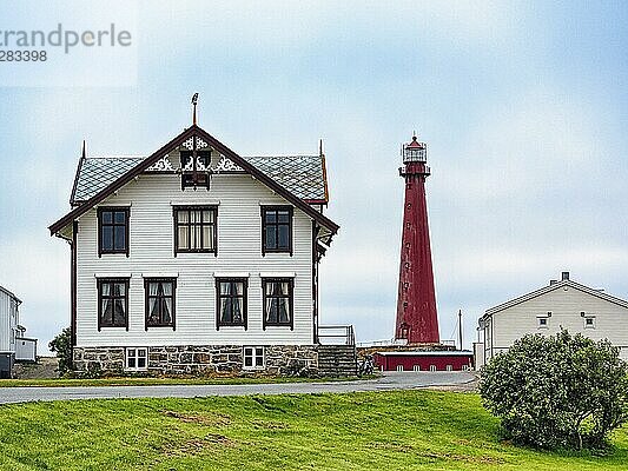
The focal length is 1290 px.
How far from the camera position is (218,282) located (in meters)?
47.4

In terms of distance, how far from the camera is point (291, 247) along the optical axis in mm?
47656

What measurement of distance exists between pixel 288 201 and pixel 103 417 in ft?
70.7

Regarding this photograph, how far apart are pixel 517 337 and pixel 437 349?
15.1 ft

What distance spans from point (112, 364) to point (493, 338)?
974 inches

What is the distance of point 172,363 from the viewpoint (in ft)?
154

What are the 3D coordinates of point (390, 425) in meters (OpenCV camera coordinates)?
(1.86, 4.63, 31.50)

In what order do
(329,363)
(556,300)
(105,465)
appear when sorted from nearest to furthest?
(105,465), (329,363), (556,300)

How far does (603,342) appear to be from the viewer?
112ft

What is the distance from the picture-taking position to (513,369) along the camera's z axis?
32815mm

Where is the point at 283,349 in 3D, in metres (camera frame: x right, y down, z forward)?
(-1.12, 4.14, 47.16)

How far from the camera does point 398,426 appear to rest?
31485 millimetres

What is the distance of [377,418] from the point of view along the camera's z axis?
32.1 m

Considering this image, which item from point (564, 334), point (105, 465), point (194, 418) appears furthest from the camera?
point (564, 334)

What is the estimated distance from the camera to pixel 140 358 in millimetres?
47060

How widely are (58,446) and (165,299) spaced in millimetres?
23655

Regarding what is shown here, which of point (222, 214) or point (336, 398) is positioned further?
point (222, 214)

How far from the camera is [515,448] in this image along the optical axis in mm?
31096

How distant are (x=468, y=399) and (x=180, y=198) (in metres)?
16.0

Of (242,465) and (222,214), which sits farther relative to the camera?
(222,214)

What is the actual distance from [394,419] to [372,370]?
2071 centimetres

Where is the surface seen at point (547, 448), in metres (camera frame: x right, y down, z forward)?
(5.69, 5.19, 31.58)

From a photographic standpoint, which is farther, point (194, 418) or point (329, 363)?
point (329, 363)
